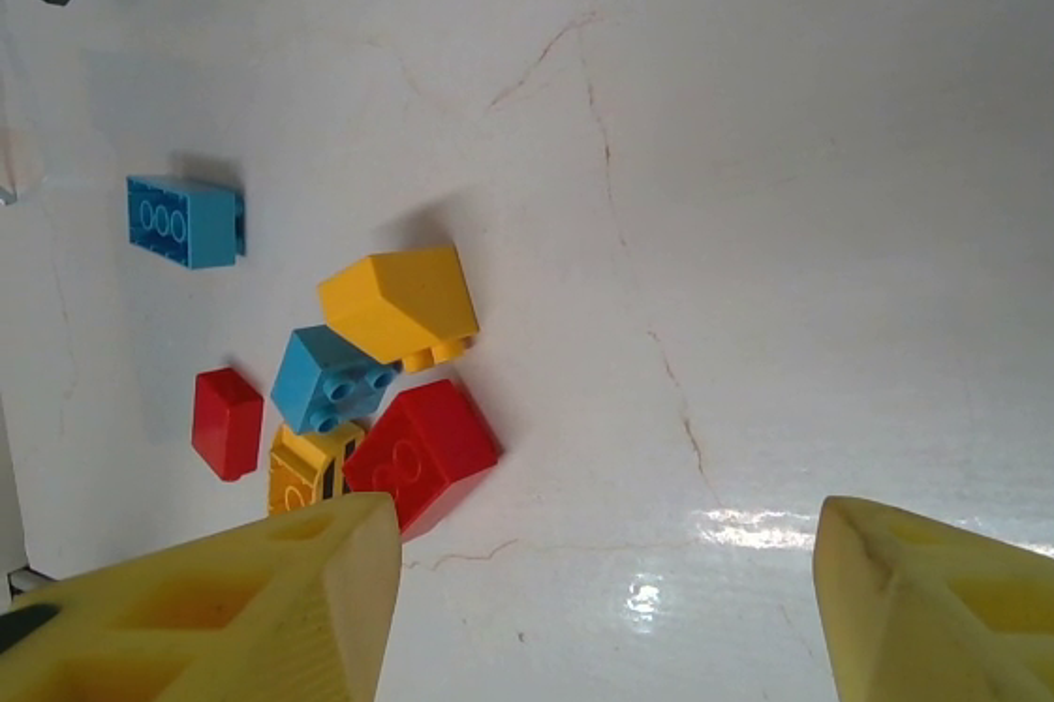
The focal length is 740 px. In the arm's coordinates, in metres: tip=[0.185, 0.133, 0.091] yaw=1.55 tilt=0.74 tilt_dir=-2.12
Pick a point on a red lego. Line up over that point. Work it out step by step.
Red lego: at (427, 451)
Going straight down, the gripper lands at: (842, 390)
Offset right in the picture ≈ -0.112 m
Offset up in the picture ≈ -0.034 m
Picture right, in the arm's axes = (cos(yaw), sin(yaw)) = (cos(1.55), sin(1.55)) = (0.021, 1.000)
Picture up, in the arm's axes = (-sin(yaw), cos(yaw)) = (-1.000, 0.021)
Move = offset right · picture right + offset up · picture up = -0.112 · (0.021, 1.000) + (-0.034) · (-1.000, 0.021) = (0.032, -0.113) m
New position = tip + move = (0.185, 0.133) + (0.032, -0.113) = (0.217, 0.020) m
Distance to move = √(0.032² + (-0.113)²) = 0.117 m
Lined up to begin with (within 0.02 m)? 0.117 ≥ 0.02, so no
